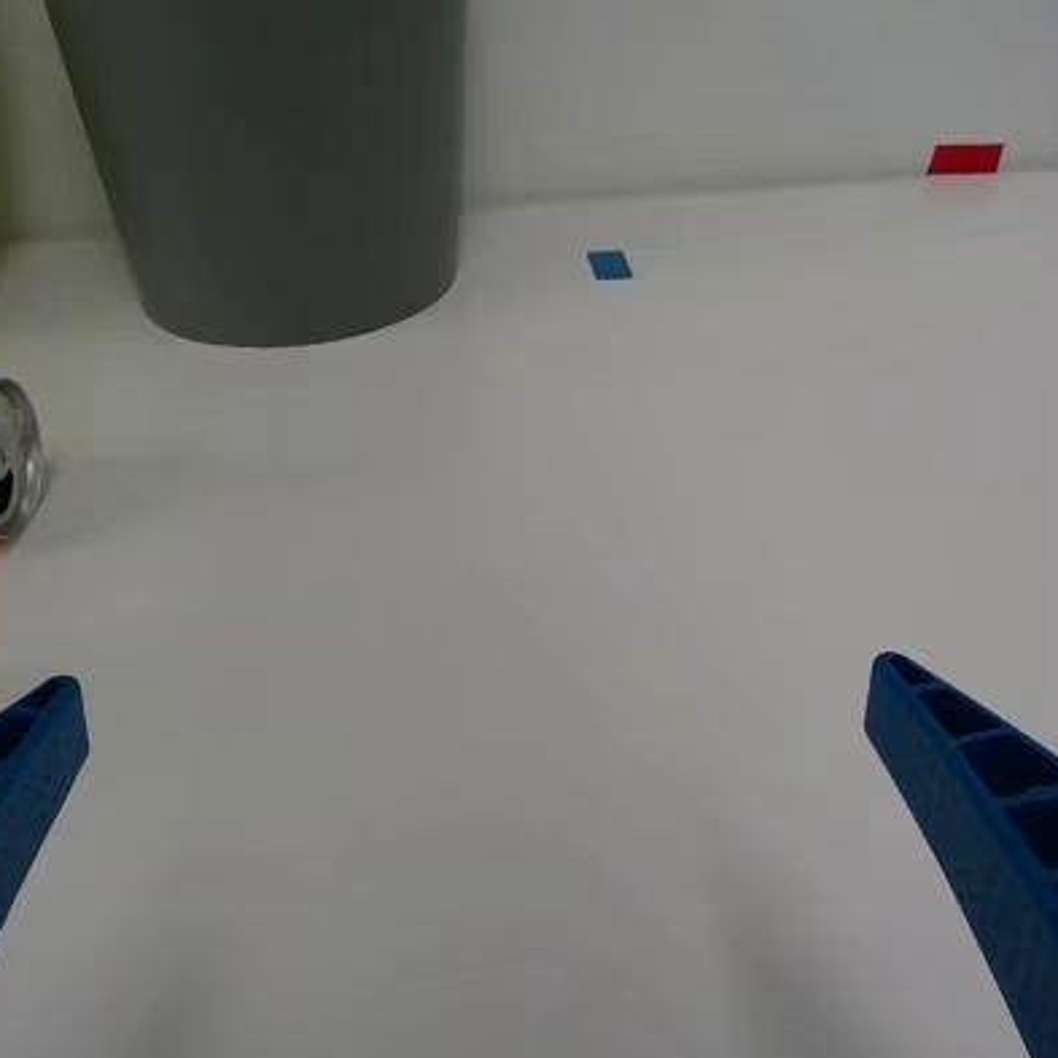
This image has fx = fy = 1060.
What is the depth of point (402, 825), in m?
0.241
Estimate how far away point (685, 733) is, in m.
0.262
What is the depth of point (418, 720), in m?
0.269
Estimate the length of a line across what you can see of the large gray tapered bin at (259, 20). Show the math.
True size ≈ 16.3 cm
Opposite edges: (63, 49), (461, 42)
Size in pixels = √((461 − 63)² + (49 − 42)²) = 398 px
